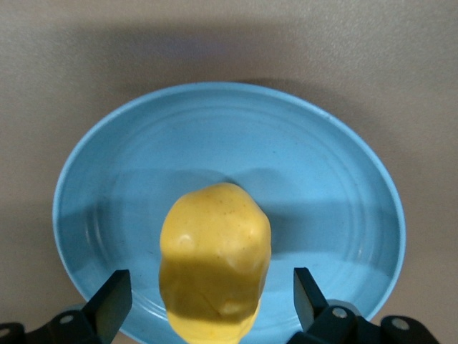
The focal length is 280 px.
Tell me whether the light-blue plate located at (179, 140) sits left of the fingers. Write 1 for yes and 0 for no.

1

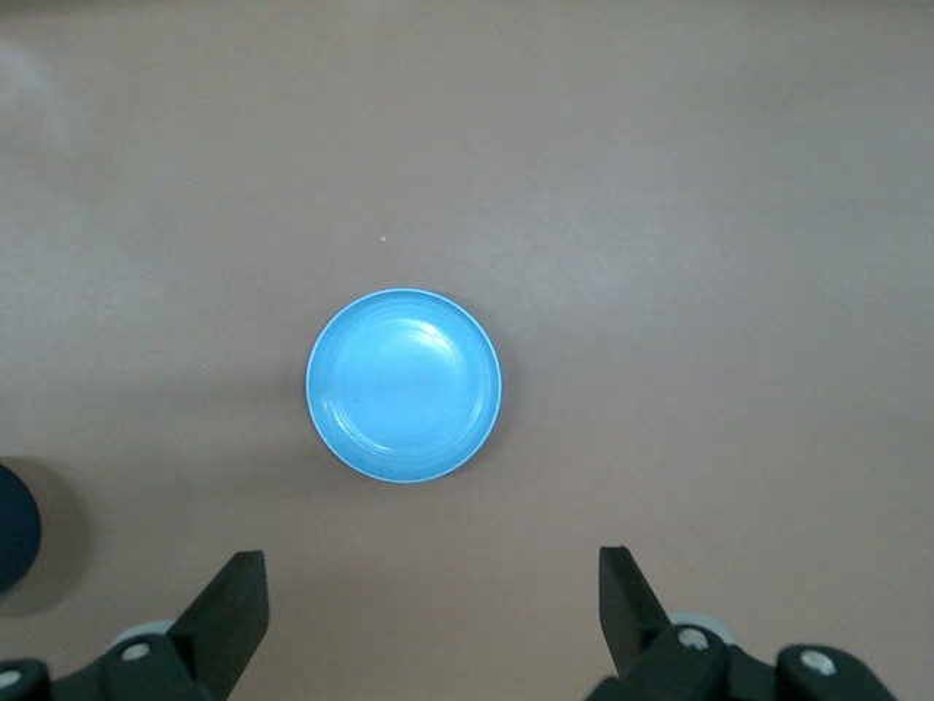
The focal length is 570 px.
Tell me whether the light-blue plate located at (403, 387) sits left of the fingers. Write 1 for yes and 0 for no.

1

